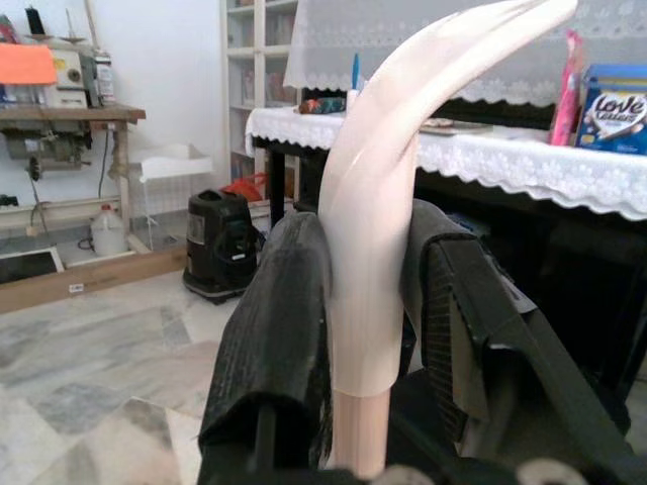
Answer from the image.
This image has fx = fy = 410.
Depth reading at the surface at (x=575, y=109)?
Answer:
~947 mm
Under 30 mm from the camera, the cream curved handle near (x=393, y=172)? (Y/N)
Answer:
N
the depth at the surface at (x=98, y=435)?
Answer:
~1012 mm
